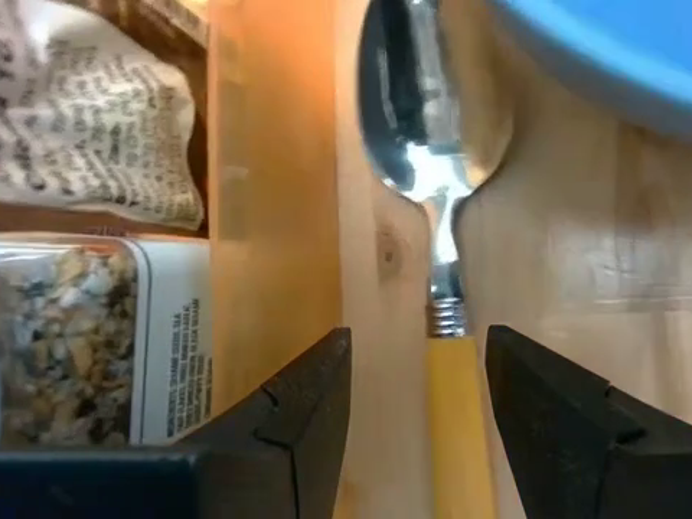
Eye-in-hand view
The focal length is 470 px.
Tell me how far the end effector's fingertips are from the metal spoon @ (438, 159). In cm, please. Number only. 4.9
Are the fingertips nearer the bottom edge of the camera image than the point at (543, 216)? yes
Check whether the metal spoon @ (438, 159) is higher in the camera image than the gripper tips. yes
